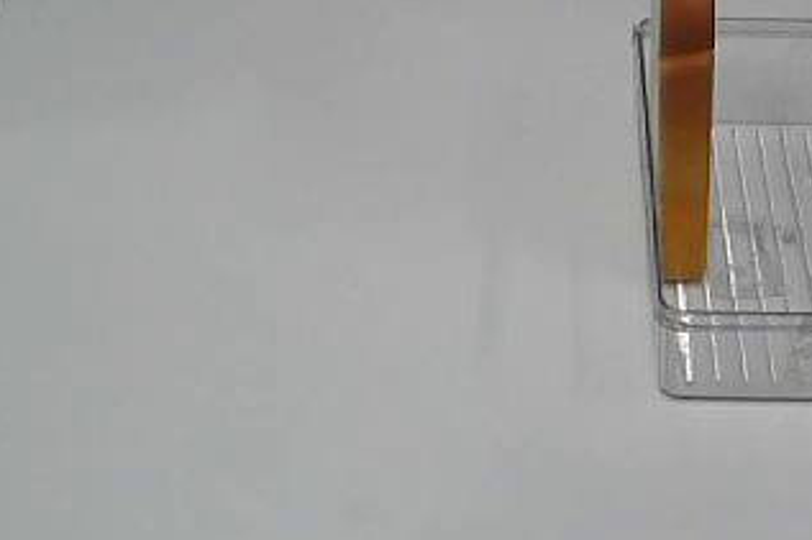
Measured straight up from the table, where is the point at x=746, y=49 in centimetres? 3.5 centimetres
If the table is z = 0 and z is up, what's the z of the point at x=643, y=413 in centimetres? 0.0 centimetres
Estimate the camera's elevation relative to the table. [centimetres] 35.5 centimetres
